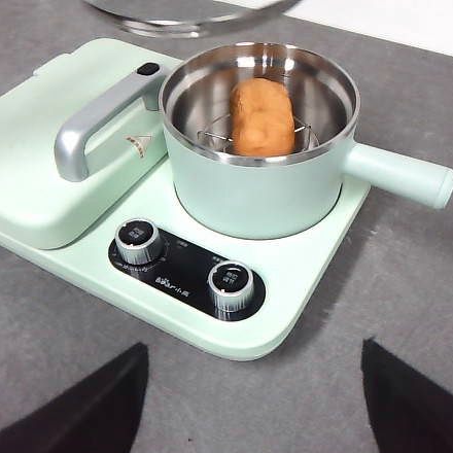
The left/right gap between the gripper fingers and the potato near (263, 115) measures 0.6 cm right.
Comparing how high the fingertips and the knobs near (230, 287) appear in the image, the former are lower.
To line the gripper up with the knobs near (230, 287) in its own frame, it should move 1.8 cm left and 7.6 cm down.
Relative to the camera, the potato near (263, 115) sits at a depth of 35.5 cm.
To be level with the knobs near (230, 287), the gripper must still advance 19.5 cm.
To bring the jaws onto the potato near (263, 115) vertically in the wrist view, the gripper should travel 3.6 cm up.
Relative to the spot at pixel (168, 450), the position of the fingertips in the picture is higher.
